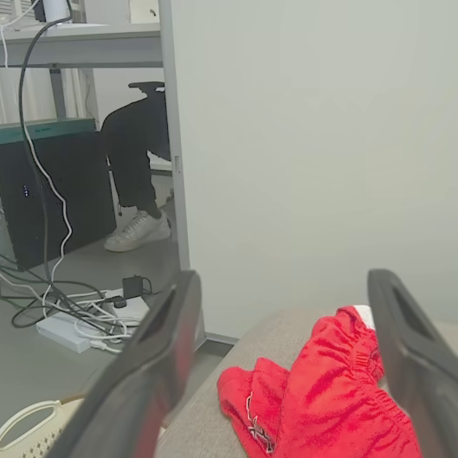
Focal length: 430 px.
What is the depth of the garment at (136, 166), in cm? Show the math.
Real size ≈ 46.1 cm
Endpoints: (131, 102), (140, 207)
Size in pixels = √((140 - 131)² + (207 - 102)²) = 105 px
Distance from the camera = focal length · real size / size in pixels = 430 · 46.1 / 105 = 188.8 cm
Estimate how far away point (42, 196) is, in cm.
161.4
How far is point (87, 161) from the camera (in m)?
1.82
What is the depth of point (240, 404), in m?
0.38
